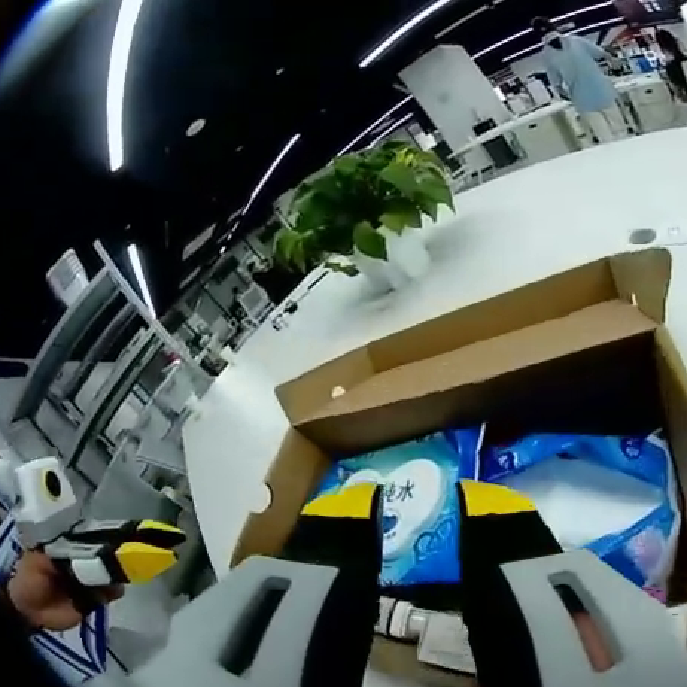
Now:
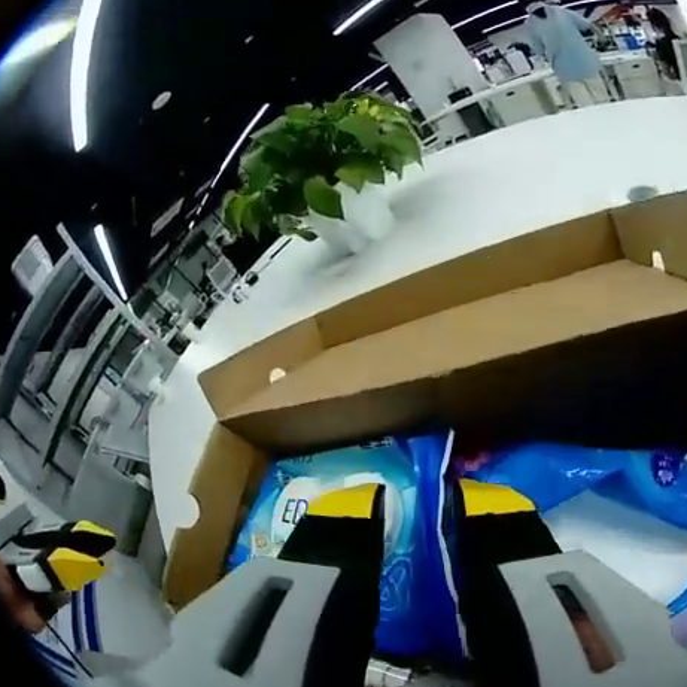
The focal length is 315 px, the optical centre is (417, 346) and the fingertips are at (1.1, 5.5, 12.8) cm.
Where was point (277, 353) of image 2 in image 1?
[337, 375]
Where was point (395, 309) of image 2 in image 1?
[436, 340]
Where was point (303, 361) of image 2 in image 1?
[359, 381]
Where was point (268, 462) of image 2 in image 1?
[331, 462]
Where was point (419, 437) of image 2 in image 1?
[461, 430]
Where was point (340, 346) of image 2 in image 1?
[390, 370]
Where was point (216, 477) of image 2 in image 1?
[288, 470]
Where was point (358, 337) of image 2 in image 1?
[405, 362]
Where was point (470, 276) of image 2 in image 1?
[497, 314]
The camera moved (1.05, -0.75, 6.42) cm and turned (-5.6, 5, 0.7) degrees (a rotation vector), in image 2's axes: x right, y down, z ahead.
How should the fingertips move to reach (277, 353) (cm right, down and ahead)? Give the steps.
In image 1: (337, 375)
Lens distortion: too large to triangulate
Estimated depth ≈ 26.3 cm
Right of the camera ≈ -12.5 cm
Down from the camera ≈ 0.7 cm
Offset = (right, down, depth) - fingertips = (-12.5, 0.7, 26.3) - (1.1, 5.5, 12.8) = (-13.6, -4.8, 13.5) cm
Would closing now pinch that exact spot? no
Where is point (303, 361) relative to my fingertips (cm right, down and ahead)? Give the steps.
In image 1: (359, 381)
Lens distortion: too large to triangulate
Estimated depth ≈ 28.3 cm
Right of the camera ≈ -10.8 cm
Down from the camera ≈ 1.4 cm
Offset = (right, down, depth) - fingertips = (-10.8, 1.4, 28.3) - (1.1, 5.5, 12.8) = (-11.9, -4.1, 15.5) cm
Would closing now pinch that exact spot? no
